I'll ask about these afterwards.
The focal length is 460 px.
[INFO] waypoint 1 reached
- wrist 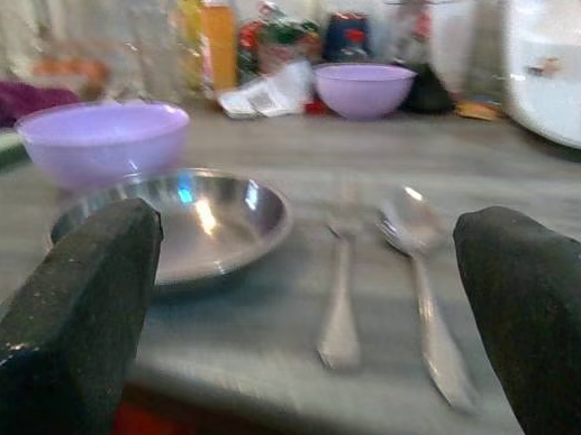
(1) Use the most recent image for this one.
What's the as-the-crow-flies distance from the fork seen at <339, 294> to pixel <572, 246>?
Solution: 19.6 centimeters
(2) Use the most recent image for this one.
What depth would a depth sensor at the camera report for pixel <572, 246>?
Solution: 7.7 centimeters
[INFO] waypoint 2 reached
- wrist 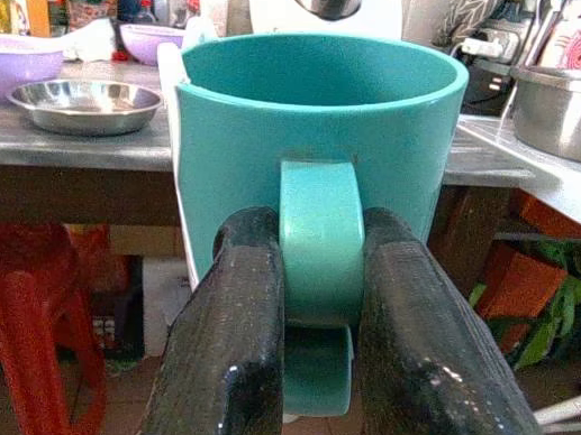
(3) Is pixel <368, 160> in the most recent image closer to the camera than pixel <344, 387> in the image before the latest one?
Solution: yes
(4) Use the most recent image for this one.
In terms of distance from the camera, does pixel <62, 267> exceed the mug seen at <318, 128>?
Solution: yes
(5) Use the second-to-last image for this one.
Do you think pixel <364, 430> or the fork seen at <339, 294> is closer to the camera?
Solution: pixel <364, 430>
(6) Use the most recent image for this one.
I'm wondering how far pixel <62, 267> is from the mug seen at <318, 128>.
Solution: 73.7 centimeters
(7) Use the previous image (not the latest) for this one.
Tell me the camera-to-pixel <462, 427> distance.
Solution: 18.8 centimeters
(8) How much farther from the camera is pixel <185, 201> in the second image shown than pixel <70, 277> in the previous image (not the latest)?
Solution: 5.5 centimeters
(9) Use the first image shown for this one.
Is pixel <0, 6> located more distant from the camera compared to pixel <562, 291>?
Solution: yes
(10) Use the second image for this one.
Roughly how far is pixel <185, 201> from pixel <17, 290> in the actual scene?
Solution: 64.4 centimeters
